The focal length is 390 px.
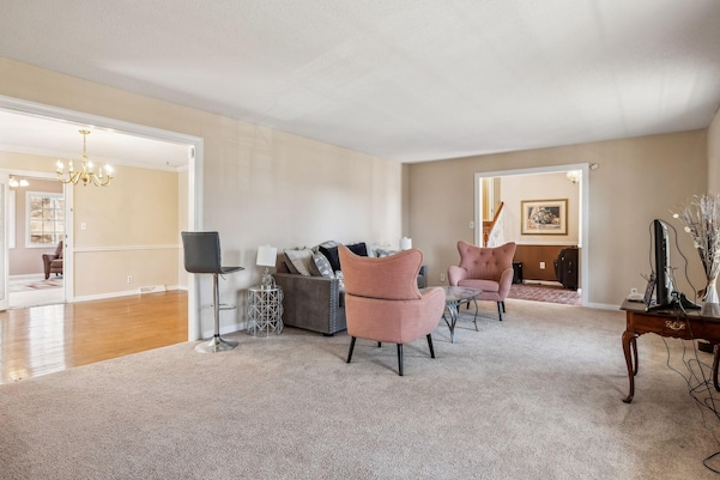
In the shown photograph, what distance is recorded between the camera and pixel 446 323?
14.7ft

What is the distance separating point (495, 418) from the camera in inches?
91.4

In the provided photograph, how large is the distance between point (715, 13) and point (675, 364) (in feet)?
8.44

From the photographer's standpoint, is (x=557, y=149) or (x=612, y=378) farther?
(x=557, y=149)

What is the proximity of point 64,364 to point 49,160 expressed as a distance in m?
4.37

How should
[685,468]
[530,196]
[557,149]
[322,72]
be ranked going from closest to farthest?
[685,468] < [322,72] < [557,149] < [530,196]

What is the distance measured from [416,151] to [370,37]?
12.4 feet

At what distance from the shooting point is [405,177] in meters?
7.43

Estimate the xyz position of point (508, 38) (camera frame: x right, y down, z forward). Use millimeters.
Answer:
(971, -1318, 2577)

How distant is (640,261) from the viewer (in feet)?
17.4

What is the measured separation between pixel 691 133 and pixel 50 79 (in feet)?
22.6

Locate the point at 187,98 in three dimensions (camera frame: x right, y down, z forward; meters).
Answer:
(-1.65, -1.36, 3.74)

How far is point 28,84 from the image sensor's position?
2.95m

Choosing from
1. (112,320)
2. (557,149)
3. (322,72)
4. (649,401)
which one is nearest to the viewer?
(649,401)

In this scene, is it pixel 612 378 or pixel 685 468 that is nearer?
pixel 685 468

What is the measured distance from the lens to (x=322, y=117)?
441 centimetres

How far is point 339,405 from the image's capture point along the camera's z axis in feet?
8.19

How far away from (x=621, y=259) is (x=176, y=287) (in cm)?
762

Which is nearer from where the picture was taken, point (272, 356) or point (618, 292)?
point (272, 356)

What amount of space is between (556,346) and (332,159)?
3.78 metres

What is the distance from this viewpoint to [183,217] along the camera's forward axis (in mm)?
7857

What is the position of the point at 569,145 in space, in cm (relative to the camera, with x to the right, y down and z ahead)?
(306, -138, 577)

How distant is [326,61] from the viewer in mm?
2930
